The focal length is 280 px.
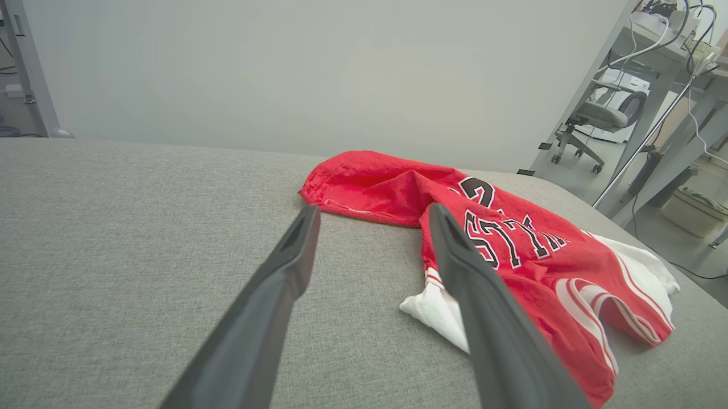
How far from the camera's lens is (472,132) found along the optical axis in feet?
2.42

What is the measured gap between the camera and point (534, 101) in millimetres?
718

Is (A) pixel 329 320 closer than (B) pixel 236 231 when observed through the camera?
Yes

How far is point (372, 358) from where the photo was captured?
19.6 cm

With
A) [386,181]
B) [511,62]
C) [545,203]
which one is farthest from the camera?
[511,62]

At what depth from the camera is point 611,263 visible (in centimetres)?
33.3

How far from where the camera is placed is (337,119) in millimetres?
650

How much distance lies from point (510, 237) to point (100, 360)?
35.6cm

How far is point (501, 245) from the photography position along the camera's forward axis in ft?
0.98

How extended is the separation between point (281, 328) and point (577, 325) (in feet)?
0.89

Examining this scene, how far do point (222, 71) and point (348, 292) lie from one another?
0.53 m

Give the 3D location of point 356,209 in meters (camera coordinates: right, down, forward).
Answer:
(-0.007, 0.017, 0.320)

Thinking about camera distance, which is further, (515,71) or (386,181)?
(515,71)

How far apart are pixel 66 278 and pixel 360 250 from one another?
229mm

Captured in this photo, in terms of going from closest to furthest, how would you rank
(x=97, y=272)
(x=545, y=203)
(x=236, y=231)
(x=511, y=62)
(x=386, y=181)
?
(x=97, y=272)
(x=236, y=231)
(x=386, y=181)
(x=545, y=203)
(x=511, y=62)

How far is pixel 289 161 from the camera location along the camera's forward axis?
1.362 feet

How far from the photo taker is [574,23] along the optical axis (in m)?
0.61

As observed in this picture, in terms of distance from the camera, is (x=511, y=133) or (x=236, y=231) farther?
(x=511, y=133)

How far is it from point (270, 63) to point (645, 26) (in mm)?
912

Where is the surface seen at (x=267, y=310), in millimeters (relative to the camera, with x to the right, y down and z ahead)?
(-23, 27, 65)

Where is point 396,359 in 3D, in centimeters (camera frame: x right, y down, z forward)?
(2.5, 11.9, 19.9)

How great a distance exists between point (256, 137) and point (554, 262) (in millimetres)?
607

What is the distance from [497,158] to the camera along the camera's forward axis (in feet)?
2.63
